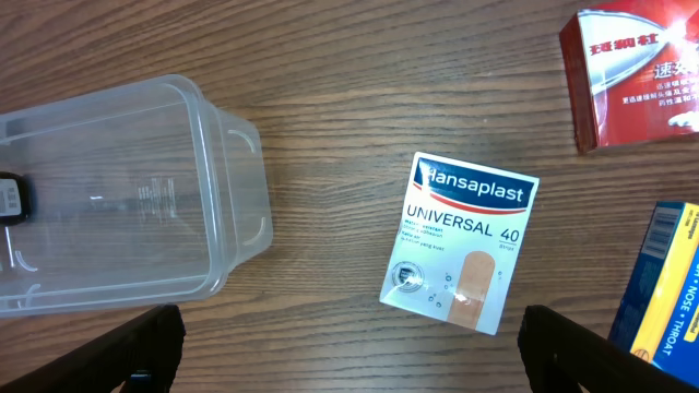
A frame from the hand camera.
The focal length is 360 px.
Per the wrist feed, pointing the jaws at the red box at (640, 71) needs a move up.
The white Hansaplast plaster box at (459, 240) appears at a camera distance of two hundred twenty-six millimetres.
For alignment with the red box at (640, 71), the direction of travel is right.
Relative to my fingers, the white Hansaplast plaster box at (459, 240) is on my right.
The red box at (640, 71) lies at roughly two hundred ten millimetres from the camera.
